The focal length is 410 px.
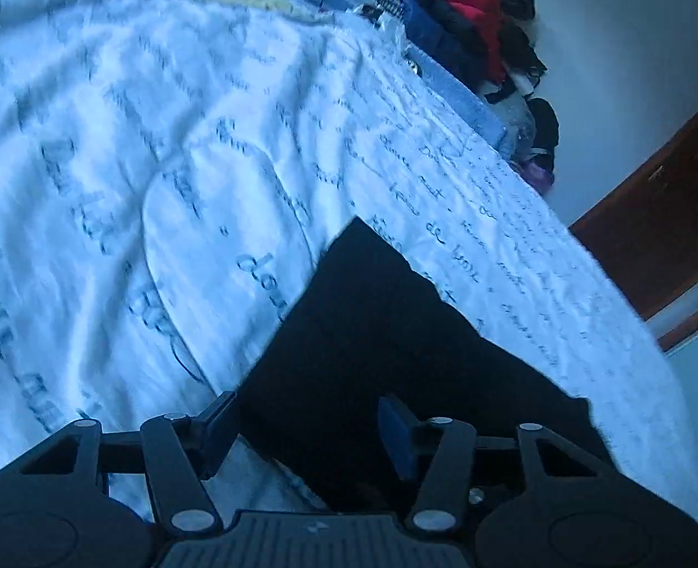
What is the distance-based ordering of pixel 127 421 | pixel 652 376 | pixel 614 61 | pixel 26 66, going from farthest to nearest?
pixel 614 61, pixel 652 376, pixel 26 66, pixel 127 421

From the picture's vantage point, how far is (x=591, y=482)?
65mm

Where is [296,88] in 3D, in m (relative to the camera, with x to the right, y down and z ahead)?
(-0.050, -0.198, 0.385)

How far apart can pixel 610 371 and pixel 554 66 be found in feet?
7.217

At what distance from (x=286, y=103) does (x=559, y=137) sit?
7.734ft

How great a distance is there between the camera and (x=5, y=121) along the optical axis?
168 mm

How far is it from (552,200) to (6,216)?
8.796ft

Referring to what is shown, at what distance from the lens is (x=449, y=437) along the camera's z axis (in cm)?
9.0

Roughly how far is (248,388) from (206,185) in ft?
0.443

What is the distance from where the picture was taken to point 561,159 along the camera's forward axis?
221.0cm

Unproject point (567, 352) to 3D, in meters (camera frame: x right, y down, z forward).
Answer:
(0.253, 0.075, 0.427)

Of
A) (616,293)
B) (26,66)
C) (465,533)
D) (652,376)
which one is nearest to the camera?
(465,533)

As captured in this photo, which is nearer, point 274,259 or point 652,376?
point 274,259

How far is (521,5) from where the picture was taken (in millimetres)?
1603

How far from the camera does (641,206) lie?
201.8 cm

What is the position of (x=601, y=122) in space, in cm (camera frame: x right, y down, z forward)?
(150.7, -96.4, 199.2)

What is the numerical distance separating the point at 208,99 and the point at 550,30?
7.997ft

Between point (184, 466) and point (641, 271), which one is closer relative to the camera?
point (184, 466)

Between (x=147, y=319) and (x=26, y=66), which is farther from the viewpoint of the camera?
(x=26, y=66)

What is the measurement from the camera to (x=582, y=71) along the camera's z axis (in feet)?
6.252

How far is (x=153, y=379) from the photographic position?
0.520 ft

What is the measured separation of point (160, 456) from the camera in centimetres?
7.5

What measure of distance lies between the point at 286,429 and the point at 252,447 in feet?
0.058
